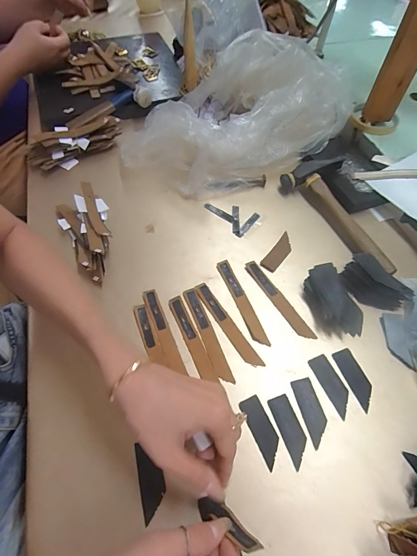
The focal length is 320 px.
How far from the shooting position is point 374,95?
524mm

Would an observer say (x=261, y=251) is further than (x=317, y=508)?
Yes

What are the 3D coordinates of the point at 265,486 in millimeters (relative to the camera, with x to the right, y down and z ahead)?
(53, 192, 294)

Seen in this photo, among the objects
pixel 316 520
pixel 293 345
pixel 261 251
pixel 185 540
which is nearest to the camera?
pixel 185 540

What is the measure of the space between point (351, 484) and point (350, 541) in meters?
0.043

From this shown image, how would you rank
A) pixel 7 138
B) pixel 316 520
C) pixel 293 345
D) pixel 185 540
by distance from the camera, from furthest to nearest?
pixel 7 138 → pixel 293 345 → pixel 316 520 → pixel 185 540

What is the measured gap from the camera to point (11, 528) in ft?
1.197

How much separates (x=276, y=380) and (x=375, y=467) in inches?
4.64

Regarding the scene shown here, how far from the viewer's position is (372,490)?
0.293m

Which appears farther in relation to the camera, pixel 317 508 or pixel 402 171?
pixel 402 171

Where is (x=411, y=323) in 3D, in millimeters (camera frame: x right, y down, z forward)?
(240, 53, 377)

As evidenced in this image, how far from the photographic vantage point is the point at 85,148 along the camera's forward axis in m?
0.544

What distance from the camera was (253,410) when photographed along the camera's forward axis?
33.1 cm

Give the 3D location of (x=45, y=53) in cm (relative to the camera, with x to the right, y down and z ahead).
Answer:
(-29.9, -41.3, 58.6)

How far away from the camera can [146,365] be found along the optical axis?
0.279m

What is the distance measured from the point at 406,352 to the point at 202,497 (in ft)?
0.878

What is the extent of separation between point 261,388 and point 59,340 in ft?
0.760

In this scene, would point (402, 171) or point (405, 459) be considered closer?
point (405, 459)

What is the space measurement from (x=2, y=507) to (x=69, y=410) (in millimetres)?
162

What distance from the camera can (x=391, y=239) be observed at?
0.463m

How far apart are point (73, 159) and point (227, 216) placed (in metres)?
0.285

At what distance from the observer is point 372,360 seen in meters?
0.363

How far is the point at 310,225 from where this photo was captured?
47.4cm
